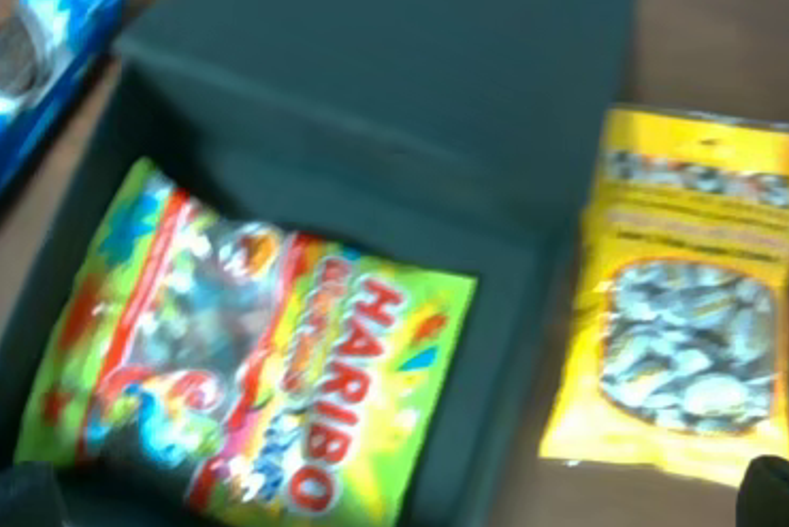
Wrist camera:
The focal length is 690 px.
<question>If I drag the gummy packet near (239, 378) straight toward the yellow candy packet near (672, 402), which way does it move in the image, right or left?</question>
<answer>right</answer>
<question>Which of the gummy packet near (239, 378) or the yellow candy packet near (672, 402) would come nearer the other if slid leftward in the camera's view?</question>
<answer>the yellow candy packet</answer>
